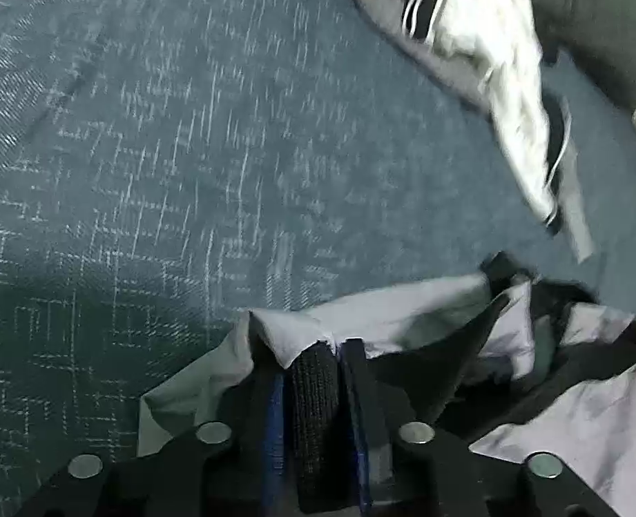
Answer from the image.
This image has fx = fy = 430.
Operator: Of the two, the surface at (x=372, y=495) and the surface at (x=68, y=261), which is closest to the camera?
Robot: Weighing the surface at (x=372, y=495) against the surface at (x=68, y=261) for camera distance, the nearer is the surface at (x=372, y=495).
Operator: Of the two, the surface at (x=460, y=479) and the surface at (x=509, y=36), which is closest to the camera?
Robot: Weighing the surface at (x=460, y=479) against the surface at (x=509, y=36) for camera distance, the nearer is the surface at (x=460, y=479).
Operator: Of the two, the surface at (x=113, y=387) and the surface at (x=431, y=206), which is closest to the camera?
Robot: Weighing the surface at (x=113, y=387) against the surface at (x=431, y=206) for camera distance, the nearer is the surface at (x=113, y=387).
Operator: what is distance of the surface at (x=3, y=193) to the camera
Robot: The surface at (x=3, y=193) lies at roughly 11.4 cm from the camera.
